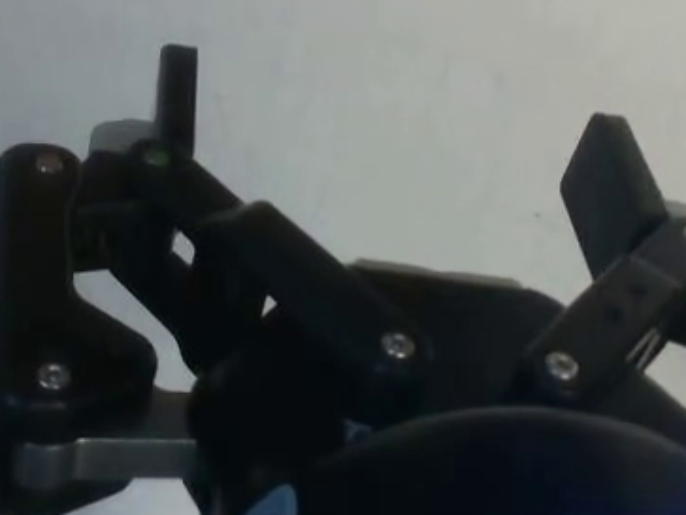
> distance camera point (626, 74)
55.7 centimetres
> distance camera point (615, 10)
53.7 centimetres
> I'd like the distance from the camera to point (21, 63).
53.8 centimetres
